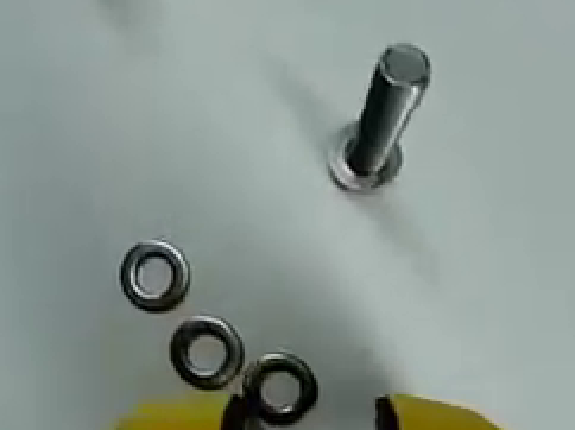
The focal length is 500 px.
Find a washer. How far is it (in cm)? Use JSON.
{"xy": [153, 250], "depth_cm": 13.4}
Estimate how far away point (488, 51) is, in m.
0.148
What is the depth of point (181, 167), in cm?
14.0
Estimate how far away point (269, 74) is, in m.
0.147
